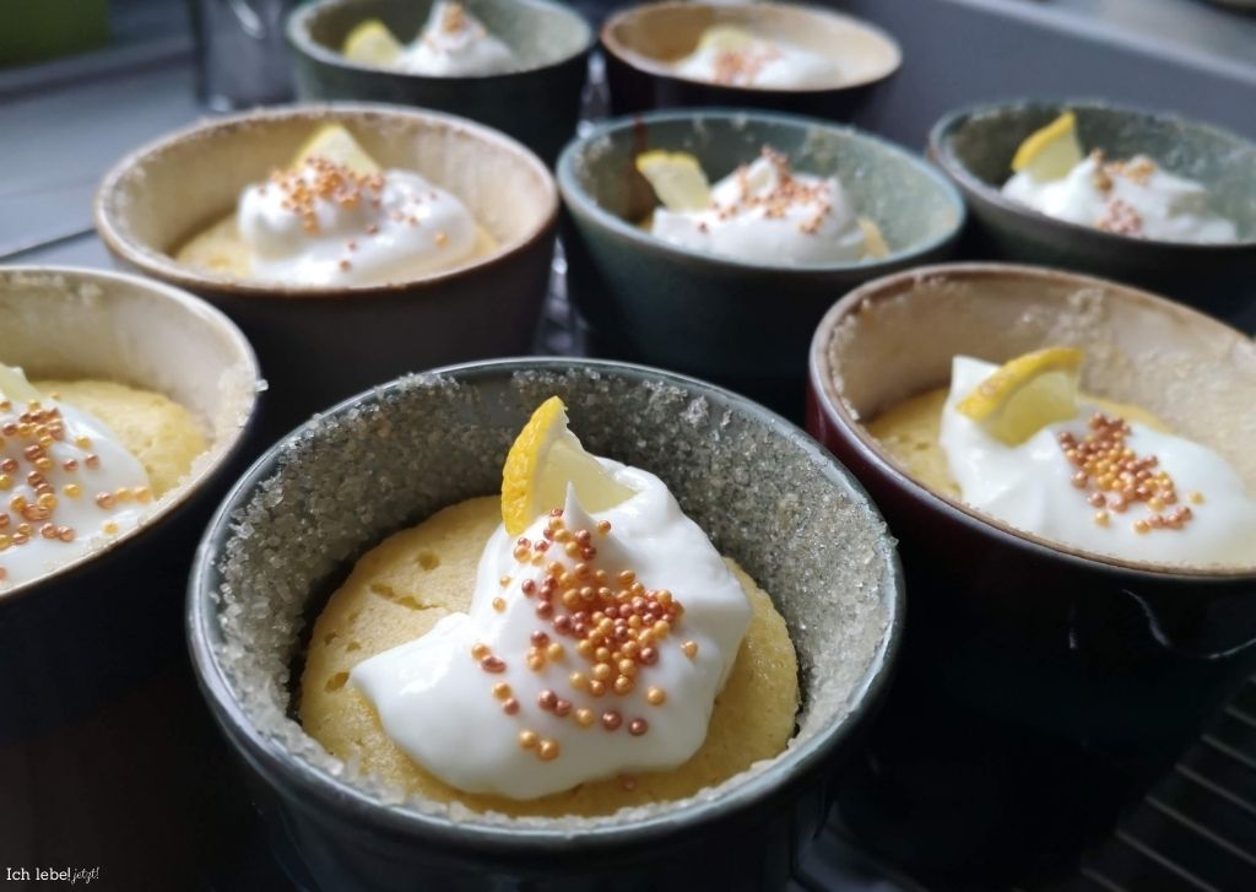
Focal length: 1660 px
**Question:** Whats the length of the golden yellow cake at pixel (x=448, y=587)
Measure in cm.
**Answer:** 6.7 centimeters.

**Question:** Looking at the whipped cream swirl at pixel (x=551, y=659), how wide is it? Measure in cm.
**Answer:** 4.7 centimeters.

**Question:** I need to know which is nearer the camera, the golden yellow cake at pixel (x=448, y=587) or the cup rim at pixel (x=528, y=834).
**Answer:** The cup rim.

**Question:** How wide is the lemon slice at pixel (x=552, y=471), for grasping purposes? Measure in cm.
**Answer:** 1.8 centimeters.

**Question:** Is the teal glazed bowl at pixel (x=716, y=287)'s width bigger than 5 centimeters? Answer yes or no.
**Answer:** Yes.

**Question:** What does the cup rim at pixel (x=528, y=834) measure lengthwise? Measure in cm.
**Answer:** 8.2 centimeters.

